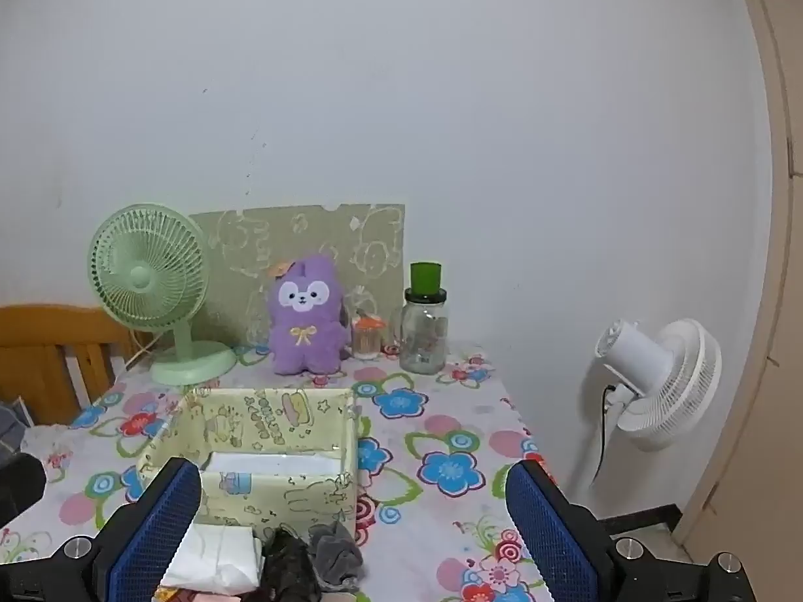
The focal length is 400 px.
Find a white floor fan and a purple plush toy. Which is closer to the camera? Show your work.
White floor fan: pixel (669, 373), depth: about 60.2 cm
Purple plush toy: pixel (306, 338), depth: about 68.5 cm
Compare the depths: 60.2 < 68.5
Closer: white floor fan
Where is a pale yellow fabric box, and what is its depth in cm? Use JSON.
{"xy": [215, 418], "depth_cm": 45.8}
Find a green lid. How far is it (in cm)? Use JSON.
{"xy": [426, 273], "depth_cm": 63.8}
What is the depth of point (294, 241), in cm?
75.8
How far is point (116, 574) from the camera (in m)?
0.06
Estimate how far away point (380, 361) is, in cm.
74.8
